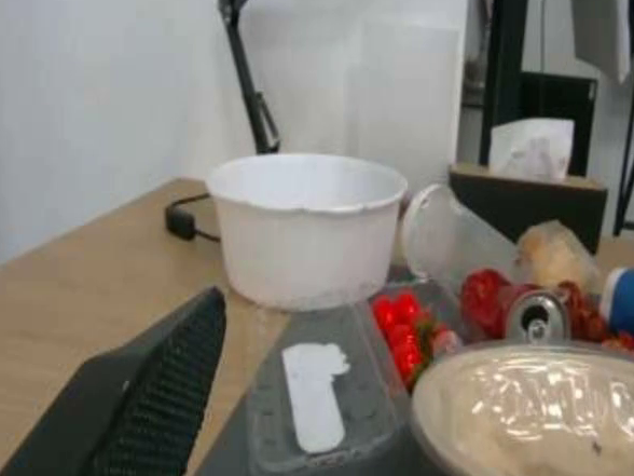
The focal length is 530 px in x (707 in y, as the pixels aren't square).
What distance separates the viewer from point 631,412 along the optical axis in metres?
0.30

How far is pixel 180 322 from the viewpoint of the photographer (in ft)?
0.34

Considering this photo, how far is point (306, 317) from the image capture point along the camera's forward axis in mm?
508

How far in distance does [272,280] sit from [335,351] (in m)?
0.10

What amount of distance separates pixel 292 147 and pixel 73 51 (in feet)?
1.27

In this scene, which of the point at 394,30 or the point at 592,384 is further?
the point at 394,30

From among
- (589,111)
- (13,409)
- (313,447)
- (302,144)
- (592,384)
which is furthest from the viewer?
(589,111)

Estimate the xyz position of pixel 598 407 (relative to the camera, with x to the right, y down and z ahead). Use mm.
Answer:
(178, 81, 308)

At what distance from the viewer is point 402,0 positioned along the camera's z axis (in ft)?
2.59

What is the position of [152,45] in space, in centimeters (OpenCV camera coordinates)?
(-26.1, -23.4, 90.7)

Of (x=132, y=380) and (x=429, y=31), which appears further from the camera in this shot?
(x=429, y=31)

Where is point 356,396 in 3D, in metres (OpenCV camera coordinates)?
(0.032, 0.090, 0.393)

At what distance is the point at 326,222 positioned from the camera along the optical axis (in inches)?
19.23

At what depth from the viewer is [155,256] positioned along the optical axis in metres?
0.65

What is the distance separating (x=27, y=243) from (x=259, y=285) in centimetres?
70.0

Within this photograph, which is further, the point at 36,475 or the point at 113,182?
the point at 113,182

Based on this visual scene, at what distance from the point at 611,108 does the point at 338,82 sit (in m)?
2.18

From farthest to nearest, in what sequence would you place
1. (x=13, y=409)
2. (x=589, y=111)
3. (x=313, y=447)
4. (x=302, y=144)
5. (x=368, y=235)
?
(x=589, y=111) → (x=302, y=144) → (x=368, y=235) → (x=13, y=409) → (x=313, y=447)

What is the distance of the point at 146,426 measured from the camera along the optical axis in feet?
0.29

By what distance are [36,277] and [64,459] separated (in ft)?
1.87

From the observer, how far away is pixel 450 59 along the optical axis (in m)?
0.74

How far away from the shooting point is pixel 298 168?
0.68 m

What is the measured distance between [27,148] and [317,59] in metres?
0.54
